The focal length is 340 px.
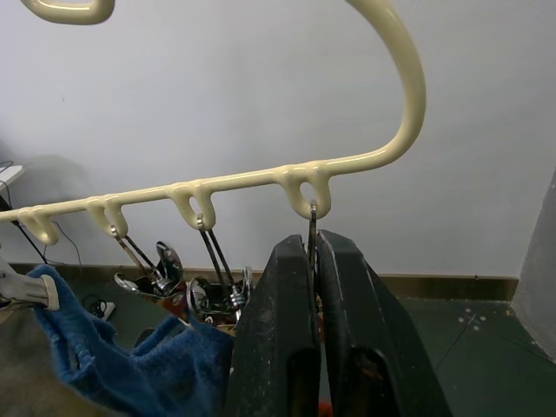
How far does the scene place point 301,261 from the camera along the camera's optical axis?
0.079 meters

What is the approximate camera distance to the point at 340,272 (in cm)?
7.6

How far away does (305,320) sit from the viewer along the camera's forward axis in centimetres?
6.5

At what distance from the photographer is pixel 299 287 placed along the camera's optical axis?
0.234ft

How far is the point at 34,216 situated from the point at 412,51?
8.44 inches

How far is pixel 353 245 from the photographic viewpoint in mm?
87

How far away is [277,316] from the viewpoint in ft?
0.213

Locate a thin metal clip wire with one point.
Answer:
[311, 228]

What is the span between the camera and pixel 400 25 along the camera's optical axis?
3.79 inches

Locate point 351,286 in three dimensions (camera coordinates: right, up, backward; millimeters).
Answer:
(15, -17, -72)

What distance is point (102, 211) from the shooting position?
0.635ft

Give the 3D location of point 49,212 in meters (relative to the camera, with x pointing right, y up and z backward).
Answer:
(-0.136, -0.004, -0.196)
